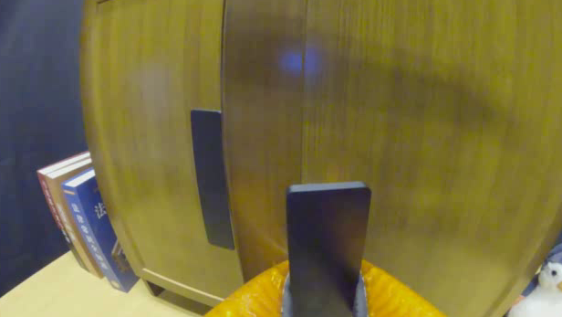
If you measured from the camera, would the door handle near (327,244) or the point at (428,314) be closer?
The point at (428,314)
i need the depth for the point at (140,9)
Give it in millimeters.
Around 139 millimeters
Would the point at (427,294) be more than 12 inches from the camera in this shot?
No
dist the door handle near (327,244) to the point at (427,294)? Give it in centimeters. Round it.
Around 10 centimeters
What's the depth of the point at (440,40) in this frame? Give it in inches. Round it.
Around 3 inches
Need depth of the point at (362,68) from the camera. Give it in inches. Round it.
Around 4 inches
